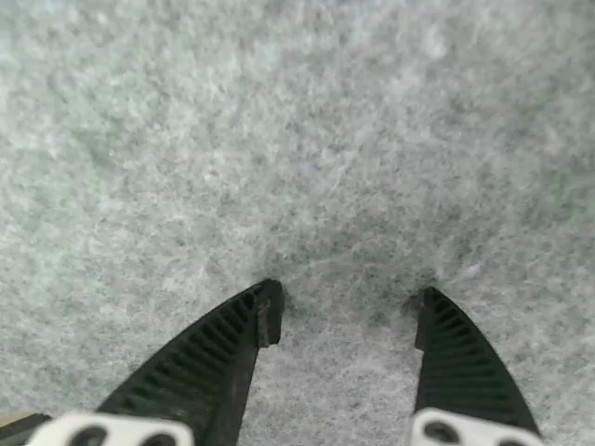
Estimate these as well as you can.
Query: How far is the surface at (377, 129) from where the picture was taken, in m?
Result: 0.146
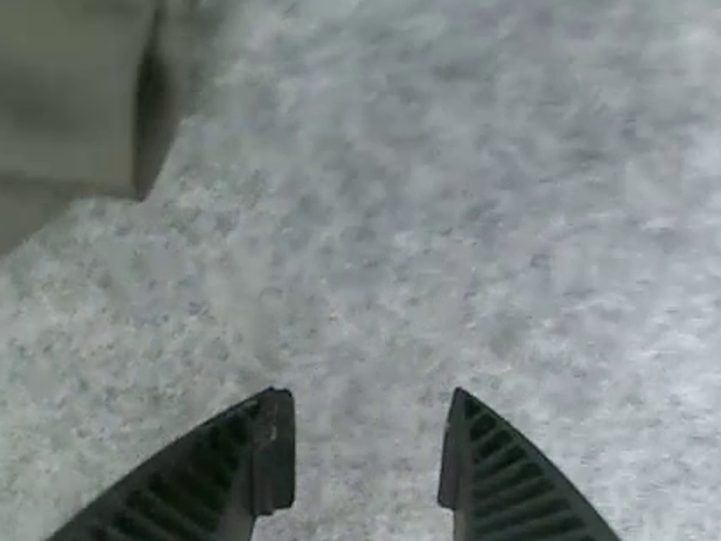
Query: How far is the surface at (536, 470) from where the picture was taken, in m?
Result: 0.112
